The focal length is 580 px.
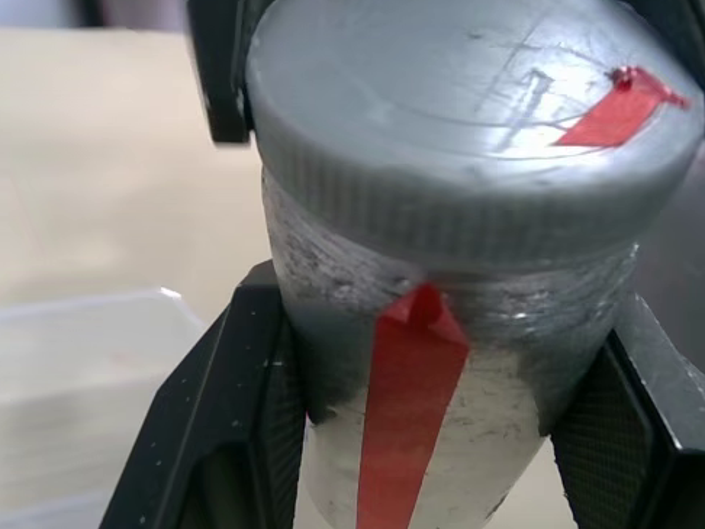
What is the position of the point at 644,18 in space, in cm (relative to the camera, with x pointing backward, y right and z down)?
(-6.8, 3.7, -3.1)

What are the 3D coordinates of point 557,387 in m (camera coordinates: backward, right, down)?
(-0.068, 0.025, 0.015)

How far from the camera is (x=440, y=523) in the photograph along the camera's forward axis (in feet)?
0.298

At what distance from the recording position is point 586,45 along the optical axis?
0.195 ft

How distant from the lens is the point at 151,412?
0.066 metres

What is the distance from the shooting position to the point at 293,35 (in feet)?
0.198

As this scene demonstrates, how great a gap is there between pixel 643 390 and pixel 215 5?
0.064 meters

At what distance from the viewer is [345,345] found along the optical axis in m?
0.064

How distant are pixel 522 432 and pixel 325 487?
0.037 meters

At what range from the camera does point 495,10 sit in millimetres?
62

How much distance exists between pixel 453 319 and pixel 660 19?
0.046m

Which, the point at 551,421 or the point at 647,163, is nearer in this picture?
the point at 647,163

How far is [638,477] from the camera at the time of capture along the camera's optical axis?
0.061m

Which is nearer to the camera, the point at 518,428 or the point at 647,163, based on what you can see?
the point at 647,163

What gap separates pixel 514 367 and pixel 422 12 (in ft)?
0.133

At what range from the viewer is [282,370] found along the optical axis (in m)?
0.070

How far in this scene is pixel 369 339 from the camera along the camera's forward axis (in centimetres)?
6.2

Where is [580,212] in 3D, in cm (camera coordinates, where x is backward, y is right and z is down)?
(-5.1, 2.1, -0.5)

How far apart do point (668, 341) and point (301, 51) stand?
5.5cm

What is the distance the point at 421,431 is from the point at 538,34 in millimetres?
48
